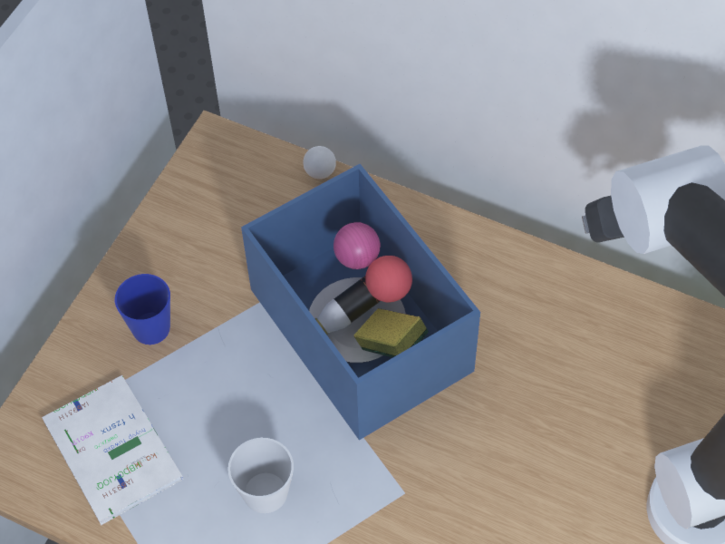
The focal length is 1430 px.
Q1. At what distance from the camera does the sponge @ (390, 333) appear? Tell me briefly.
A1. Around 2.04 metres.

Q2. Estimate the camera's range to the book @ (112, 450). Tell me briefly.
A2. 2.01 metres or so.

Q3. Depth reading at the ball @ (319, 162)? Tell me briefly.
A3. It's 2.23 metres away.

Q4. Camera distance of pixel (321, 173)? Tell me briefly.
A4. I'd estimate 2.24 metres.

Q5. So how far is the book @ (112, 450) from the sponge @ (390, 333)? Tell me briefly.
A5. roughly 0.42 metres

